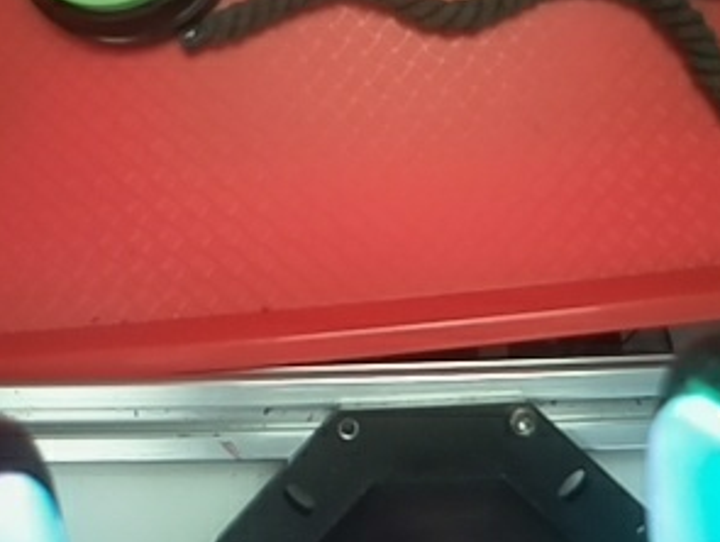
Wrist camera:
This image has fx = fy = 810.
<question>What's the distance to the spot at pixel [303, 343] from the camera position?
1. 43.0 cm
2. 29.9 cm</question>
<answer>2</answer>
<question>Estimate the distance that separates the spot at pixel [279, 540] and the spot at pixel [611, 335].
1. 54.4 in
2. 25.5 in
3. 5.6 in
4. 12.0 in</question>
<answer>3</answer>
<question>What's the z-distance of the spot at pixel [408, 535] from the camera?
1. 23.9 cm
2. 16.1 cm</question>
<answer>1</answer>
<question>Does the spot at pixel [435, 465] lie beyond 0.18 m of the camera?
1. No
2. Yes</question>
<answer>2</answer>
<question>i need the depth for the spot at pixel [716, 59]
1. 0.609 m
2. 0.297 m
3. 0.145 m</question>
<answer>2</answer>
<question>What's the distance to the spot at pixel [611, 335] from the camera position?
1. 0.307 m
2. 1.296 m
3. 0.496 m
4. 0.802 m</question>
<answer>1</answer>
